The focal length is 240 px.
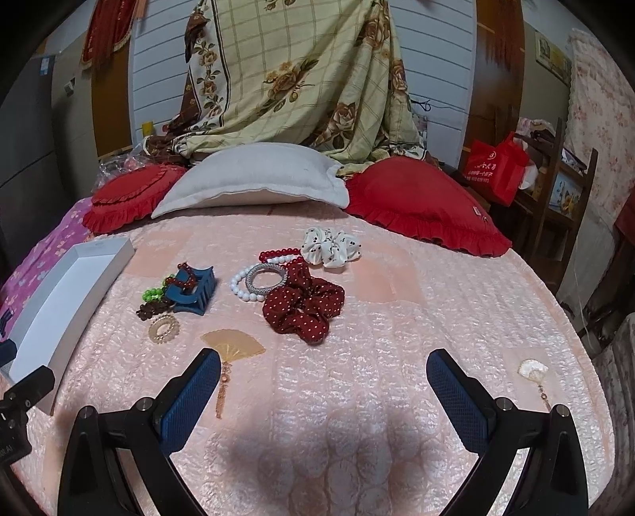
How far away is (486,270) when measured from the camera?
381 millimetres

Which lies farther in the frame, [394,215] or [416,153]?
[416,153]

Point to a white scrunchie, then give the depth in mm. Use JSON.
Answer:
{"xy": [331, 246], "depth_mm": 339}

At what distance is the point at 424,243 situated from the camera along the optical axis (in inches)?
17.04

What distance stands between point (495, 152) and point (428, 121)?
0.361m

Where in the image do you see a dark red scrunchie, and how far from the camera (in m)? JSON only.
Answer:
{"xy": [304, 304], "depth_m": 0.271}

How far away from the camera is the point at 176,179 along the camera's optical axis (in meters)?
0.514

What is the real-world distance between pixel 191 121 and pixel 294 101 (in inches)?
18.88

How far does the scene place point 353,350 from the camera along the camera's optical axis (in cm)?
25.4

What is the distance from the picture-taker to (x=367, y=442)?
0.178m

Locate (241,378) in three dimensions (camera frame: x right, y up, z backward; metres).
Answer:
(-0.077, -0.096, -0.220)

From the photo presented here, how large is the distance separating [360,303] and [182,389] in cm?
25.7

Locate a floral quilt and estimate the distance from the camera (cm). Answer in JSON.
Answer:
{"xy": [302, 79], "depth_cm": 71.1}

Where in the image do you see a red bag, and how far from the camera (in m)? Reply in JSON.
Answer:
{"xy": [498, 167], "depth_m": 0.765}

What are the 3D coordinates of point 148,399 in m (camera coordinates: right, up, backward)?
(-0.060, -0.041, -0.063)

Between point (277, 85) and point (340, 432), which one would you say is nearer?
point (340, 432)

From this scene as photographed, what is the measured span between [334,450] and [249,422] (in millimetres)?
78

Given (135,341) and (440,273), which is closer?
(135,341)

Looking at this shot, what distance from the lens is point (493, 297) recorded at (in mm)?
326

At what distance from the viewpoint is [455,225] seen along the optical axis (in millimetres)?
423

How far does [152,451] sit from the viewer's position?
1.66 inches
